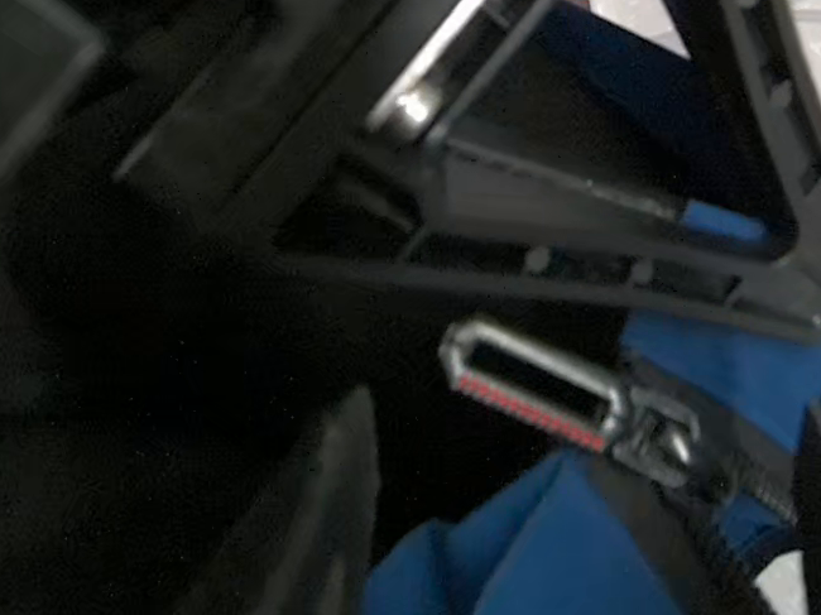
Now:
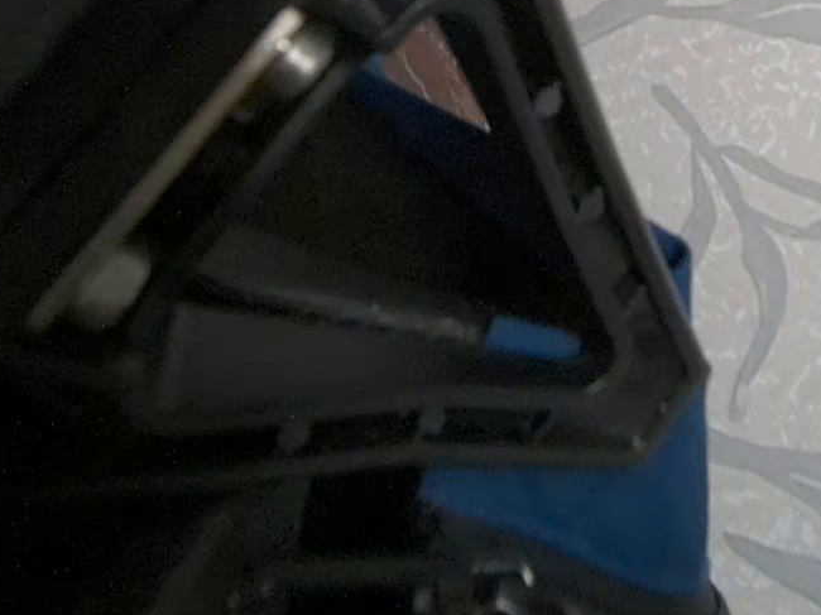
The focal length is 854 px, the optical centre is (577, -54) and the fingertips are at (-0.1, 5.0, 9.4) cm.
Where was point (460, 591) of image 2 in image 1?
[640, 421]
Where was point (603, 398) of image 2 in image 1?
[789, 273]
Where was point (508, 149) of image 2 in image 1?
[700, 48]
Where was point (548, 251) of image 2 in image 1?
[729, 149]
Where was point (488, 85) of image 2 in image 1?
out of view
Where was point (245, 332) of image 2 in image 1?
[494, 181]
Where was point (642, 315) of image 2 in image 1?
out of view
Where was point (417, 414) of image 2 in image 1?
[632, 261]
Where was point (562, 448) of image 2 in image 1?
[751, 316]
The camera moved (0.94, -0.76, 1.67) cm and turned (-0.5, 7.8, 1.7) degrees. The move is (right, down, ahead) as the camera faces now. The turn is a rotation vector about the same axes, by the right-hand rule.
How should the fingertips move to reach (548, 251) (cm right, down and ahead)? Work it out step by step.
In image 1: (729, 149)
Lens distortion: small
With the camera's turn undone = (729, 149) rotated by (0.5, -7.8, -1.7) degrees = (617, 135)
Parallax in y = 135 - 251 = -116 px
Pixels from centre = 135 - (-54) = 189 px
Depth = (focal length * move down - pixels from centre * move ahead) / parallax = (854 * (-0.76) - 189 * 1.67) / (-116) = (-649.04 - 315.63) / (-116) = -964.67 / (-116) = 8.3 cm
Right of the camera ~ -0.3 cm
Down from the camera ~ 2.8 cm
Offset = (right, down, depth) - fingertips = (-0.3, 2.8, 8.3) - (-0.1, 5.0, 9.4) = (-0.2, -2.2, -1.1) cm
Between the fingers? no
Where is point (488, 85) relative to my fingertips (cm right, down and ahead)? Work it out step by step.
In image 1: out of view, so can't triangulate
Depth ~ 8.0 cm
Right of the camera = (x - centre x) * depth / focal length = (488 - 577) * 8.0 / 854 = -0.8 cm
Down from the camera = (y - centre y) * depth / focal length = (85 - (-54)) * 8.0 / 854 = 1.3 cm
Offset = (right, down, depth) - fingertips = (-0.8, 1.3, 8.0) - (-0.1, 5.0, 9.4) = (-0.7, -3.7, -1.4) cm
Between the fingers? no
